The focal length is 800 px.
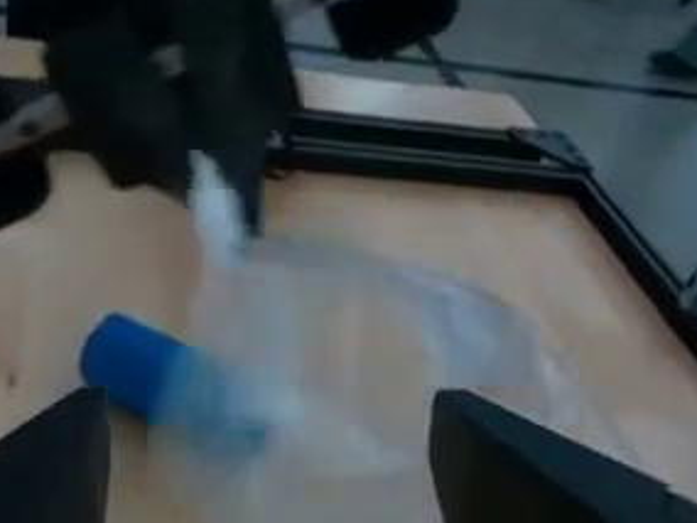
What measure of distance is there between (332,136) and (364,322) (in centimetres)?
23.0

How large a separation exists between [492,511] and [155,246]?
0.475 m

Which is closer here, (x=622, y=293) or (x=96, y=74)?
(x=96, y=74)

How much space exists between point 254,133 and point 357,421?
287 millimetres

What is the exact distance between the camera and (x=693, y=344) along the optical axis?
2.082 ft

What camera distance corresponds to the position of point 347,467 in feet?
1.455

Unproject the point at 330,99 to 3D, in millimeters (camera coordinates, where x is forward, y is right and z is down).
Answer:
(775, -21, -155)

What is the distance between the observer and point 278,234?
1.960ft

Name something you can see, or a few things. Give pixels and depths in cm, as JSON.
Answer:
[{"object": "bandage", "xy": [150, 369], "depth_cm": 40.7}, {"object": "bag", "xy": [384, 340], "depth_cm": 53.4}]

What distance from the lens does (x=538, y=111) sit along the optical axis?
120.36 inches

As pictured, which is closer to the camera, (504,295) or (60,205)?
(60,205)

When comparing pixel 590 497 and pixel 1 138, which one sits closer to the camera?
pixel 590 497

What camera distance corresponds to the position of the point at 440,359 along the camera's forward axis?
53.5cm

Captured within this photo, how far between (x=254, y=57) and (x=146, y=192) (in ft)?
1.229

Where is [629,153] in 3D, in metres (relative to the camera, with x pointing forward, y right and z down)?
(2.992, 0.943, -0.371)

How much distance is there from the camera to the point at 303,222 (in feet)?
2.029

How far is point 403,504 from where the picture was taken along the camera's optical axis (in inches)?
17.21

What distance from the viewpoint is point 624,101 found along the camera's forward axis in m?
3.346
